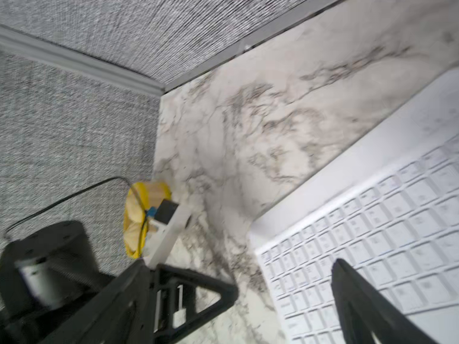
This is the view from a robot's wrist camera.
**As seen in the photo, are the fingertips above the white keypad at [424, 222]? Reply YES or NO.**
NO.

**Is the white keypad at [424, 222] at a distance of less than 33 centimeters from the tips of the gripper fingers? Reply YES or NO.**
YES.

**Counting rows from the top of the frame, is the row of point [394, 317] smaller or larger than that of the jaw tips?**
Larger.

